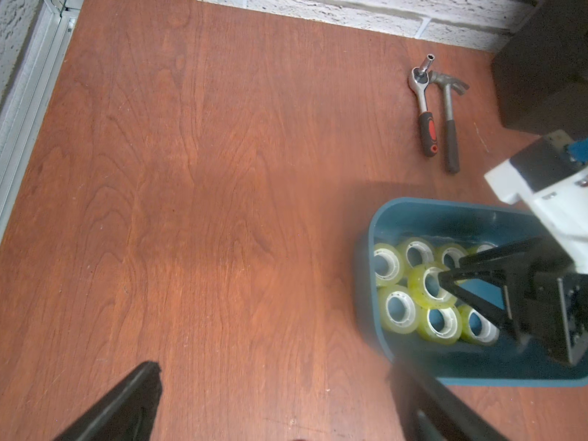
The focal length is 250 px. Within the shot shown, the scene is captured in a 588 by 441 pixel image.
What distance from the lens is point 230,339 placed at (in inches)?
10.21

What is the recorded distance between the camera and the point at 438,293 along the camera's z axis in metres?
0.30

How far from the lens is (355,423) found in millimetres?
257

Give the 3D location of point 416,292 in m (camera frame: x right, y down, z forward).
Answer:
(0.138, 0.077, 0.289)

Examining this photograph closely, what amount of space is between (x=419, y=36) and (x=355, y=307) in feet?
1.58

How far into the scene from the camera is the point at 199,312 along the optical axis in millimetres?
261

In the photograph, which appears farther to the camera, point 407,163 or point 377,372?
point 407,163

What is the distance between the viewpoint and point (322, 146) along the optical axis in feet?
1.17

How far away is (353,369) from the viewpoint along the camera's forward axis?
0.27m

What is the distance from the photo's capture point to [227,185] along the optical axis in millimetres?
311

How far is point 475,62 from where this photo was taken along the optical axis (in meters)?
0.47

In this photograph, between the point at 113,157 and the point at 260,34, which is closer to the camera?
the point at 113,157

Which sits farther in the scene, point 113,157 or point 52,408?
point 113,157

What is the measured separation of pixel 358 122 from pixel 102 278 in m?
0.38

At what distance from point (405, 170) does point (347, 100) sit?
132 mm

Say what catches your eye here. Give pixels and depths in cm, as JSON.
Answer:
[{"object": "ratchet", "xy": [426, 118], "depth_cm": 38.3}, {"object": "hammer", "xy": [449, 114], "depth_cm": 40.0}]

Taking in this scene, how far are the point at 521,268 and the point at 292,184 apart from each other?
0.23 meters

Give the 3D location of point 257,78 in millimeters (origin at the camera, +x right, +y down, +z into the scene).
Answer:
(-56, -200, 372)
